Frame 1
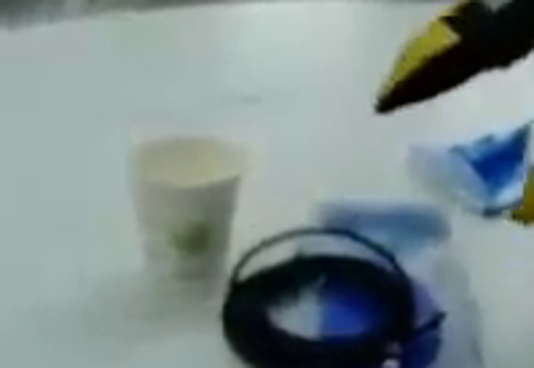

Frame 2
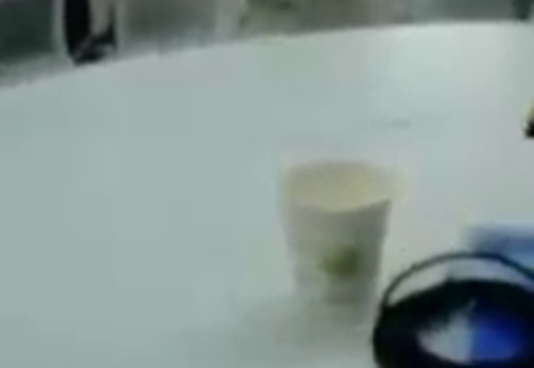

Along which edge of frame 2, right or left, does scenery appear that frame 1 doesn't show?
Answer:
Left
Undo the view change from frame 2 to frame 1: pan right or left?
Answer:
Left
